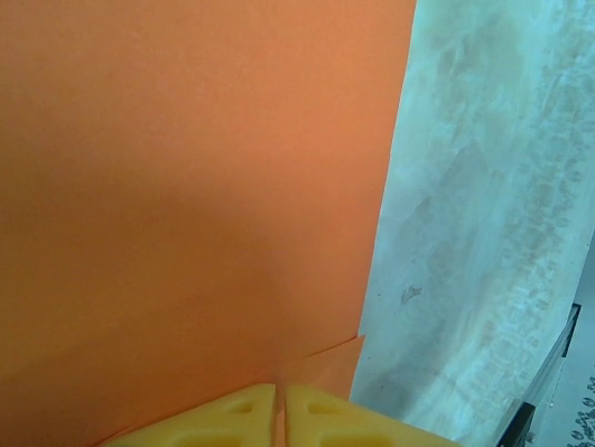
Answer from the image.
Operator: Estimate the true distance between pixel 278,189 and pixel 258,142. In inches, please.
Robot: 0.4
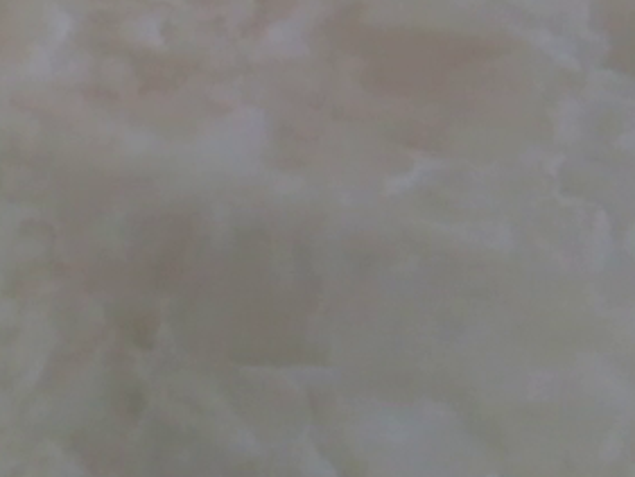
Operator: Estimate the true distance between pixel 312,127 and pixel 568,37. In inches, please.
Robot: 3.1
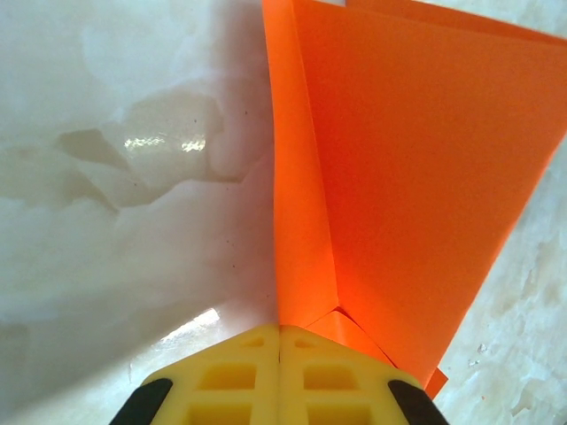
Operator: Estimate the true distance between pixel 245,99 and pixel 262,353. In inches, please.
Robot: 2.6
